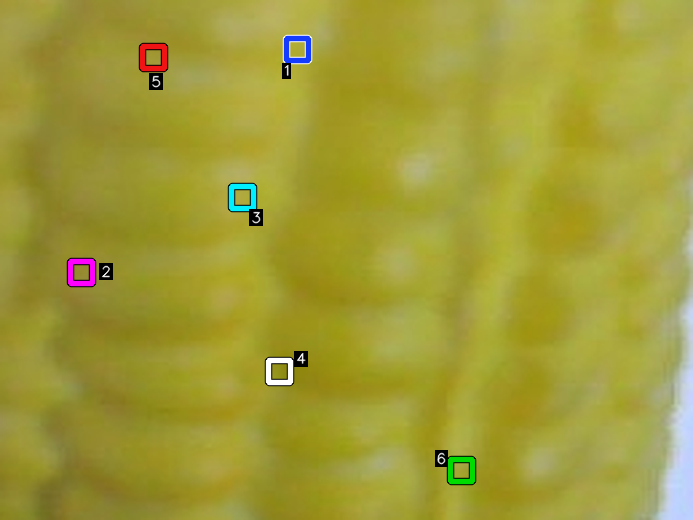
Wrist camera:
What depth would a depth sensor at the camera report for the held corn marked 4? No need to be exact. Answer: about 65 mm
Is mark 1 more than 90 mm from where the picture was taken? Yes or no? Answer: no
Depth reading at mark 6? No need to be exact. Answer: about 70 mm
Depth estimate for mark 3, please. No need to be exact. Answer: about 62 mm
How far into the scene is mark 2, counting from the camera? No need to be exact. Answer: about 63 mm
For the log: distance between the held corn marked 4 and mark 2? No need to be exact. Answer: about 11 mm
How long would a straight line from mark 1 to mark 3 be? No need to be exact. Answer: about 7 mm
